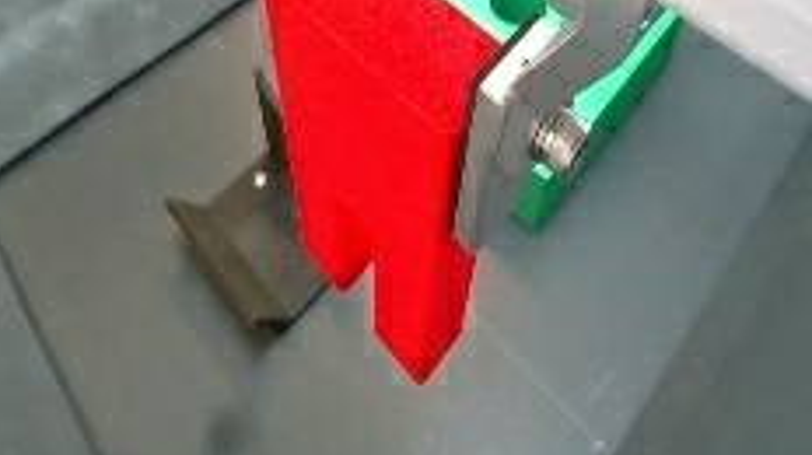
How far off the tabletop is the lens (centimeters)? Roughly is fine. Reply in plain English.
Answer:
The lens's height over the tabletop is 36 cm.
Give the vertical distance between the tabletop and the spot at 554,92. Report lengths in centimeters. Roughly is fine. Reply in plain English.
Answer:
Relative to the tabletop, the height of the spot at 554,92 is 29 cm.
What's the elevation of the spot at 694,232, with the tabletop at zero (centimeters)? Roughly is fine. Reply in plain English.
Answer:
Relative to the tabletop, the height of the spot at 694,232 is 0 cm.
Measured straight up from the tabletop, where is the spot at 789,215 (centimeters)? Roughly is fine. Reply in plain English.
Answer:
The spot at 789,215 is 2 cm above the tabletop.
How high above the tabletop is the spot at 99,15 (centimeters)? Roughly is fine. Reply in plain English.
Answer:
Relative to the tabletop, the height of the spot at 99,15 is 4 cm.
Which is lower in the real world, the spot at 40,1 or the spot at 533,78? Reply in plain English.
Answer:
The one that's lower is the spot at 40,1.
